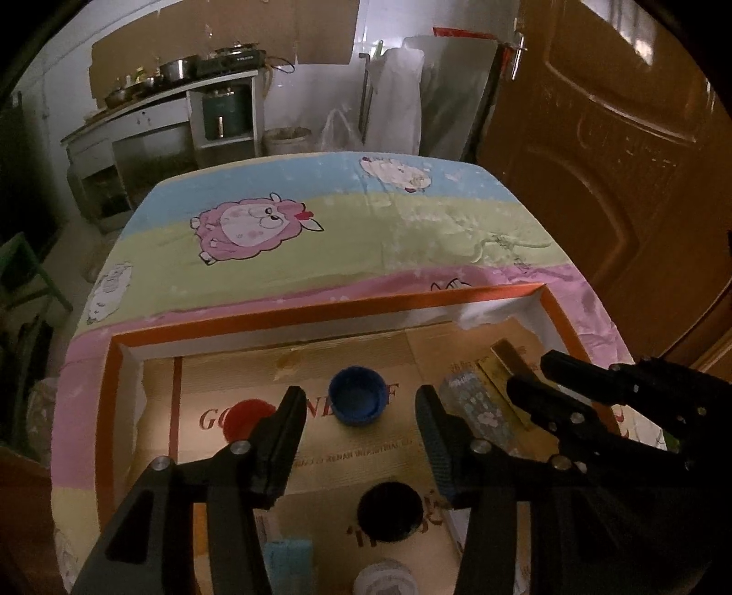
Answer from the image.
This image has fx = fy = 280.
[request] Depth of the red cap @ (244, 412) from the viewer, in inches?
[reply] That's 5 in.
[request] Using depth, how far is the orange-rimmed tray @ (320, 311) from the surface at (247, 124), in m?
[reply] The distance is about 1.45 m.
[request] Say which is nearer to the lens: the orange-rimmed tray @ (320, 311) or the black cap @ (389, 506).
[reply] The black cap, by the look of it.
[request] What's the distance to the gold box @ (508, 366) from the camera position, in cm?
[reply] 15 cm from the camera.
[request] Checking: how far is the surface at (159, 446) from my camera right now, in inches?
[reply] I'd say 4 in.
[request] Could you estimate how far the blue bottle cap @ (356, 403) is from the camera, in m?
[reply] Approximately 0.14 m.
